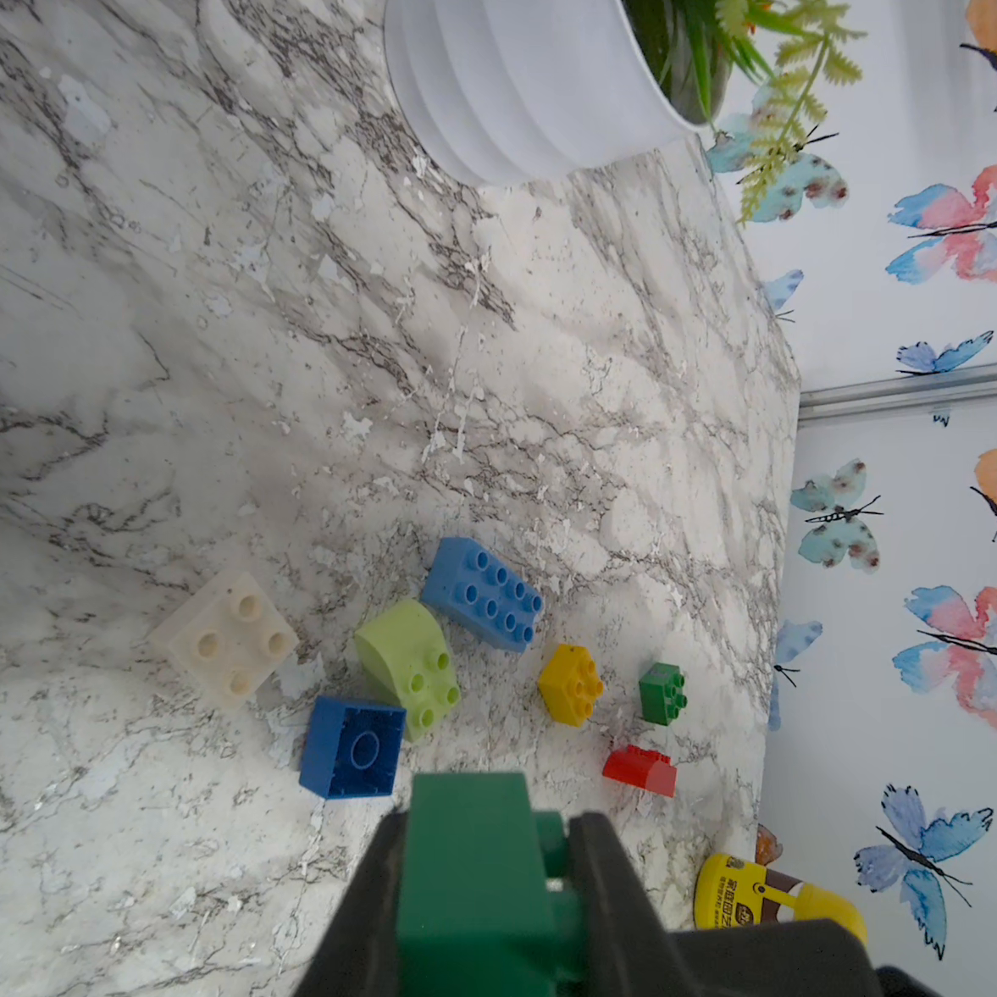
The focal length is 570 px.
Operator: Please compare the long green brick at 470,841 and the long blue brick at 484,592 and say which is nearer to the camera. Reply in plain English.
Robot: Looking at the long green brick at 470,841 and the long blue brick at 484,592, what sits nearer the lens is the long green brick.
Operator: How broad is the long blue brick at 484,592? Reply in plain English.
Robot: Width-wise, the long blue brick at 484,592 comes in at 3.6 cm.
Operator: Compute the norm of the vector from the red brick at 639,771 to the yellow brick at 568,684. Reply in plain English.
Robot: From the red brick at 639,771 to the yellow brick at 568,684 it is 10.5 cm.
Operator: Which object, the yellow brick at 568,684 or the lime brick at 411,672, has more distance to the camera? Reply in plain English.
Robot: When the yellow brick at 568,684 and the lime brick at 411,672 are compared by camera distance, the farther is the yellow brick.
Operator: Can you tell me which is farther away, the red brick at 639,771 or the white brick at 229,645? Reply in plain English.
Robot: Checking the red brick at 639,771 against the white brick at 229,645, the farther from the camera turns out to be the red brick.
